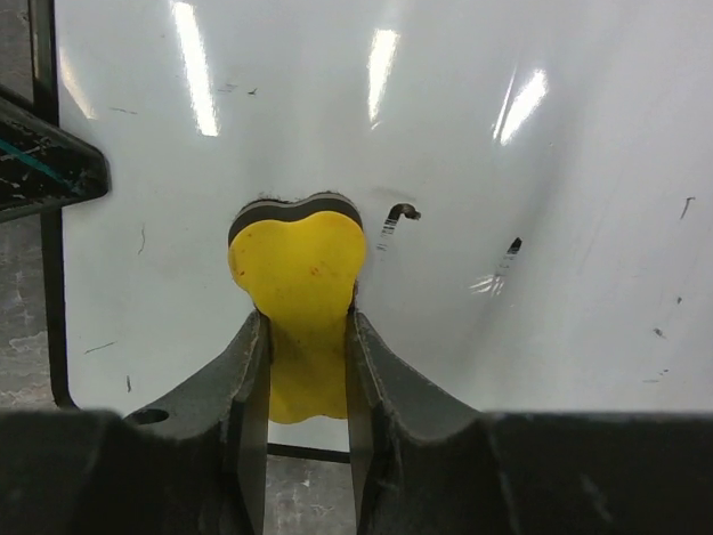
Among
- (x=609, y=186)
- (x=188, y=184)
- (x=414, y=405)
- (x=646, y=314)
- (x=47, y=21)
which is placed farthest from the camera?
(x=646, y=314)

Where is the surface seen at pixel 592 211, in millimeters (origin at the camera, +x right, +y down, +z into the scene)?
(75, -18, 165)

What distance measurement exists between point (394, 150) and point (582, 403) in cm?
12.5

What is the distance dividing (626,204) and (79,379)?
194 millimetres

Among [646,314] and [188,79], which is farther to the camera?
[646,314]

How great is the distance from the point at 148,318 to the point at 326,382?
0.207ft

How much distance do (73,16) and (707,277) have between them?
0.694 ft

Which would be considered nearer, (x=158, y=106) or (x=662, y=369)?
(x=158, y=106)

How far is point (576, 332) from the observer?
0.603ft

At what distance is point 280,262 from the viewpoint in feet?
0.43

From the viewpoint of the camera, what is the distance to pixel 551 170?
15.7 centimetres

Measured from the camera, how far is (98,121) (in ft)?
0.42

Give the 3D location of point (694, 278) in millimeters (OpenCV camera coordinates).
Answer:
(116, 4, 180)

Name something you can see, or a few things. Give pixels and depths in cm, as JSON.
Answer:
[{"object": "whiteboard", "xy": [575, 163], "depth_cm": 15.7}, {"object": "yellow eraser", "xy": [300, 253], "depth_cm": 13.1}]

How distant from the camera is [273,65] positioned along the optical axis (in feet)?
0.43

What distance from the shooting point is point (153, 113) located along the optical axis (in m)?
0.13

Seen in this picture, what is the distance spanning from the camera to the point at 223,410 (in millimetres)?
76

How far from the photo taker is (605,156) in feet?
0.52
